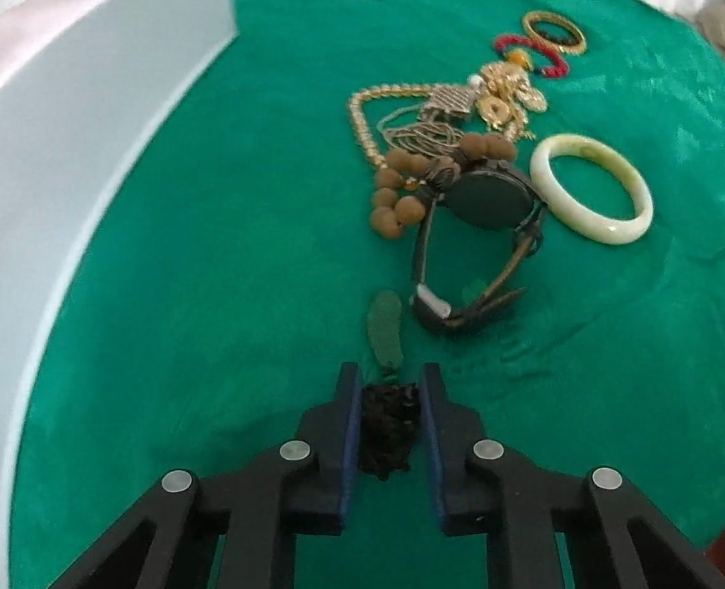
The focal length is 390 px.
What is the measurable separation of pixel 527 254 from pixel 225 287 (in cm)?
12.3

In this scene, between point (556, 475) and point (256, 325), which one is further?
point (256, 325)

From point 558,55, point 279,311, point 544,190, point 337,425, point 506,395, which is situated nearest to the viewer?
point 337,425

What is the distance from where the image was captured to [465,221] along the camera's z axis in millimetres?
168

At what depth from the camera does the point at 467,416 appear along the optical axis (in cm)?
9.3

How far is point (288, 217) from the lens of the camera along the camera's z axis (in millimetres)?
172

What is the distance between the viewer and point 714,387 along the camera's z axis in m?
0.124

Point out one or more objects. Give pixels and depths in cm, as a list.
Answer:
- dark carved pendant (386, 430): 10.7 cm

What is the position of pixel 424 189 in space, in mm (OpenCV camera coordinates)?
(24, -41, 147)

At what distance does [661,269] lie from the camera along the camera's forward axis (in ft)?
0.517

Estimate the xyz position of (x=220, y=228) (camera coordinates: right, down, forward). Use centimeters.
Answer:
(-6.5, -3.0, 16.9)

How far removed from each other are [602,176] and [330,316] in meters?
0.180

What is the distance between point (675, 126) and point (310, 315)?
0.341m

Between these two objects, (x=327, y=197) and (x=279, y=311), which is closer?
(x=279, y=311)

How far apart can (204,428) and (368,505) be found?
0.061 m

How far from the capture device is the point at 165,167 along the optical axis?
0.190 m

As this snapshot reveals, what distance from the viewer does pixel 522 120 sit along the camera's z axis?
21.2 cm

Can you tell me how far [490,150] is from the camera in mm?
144
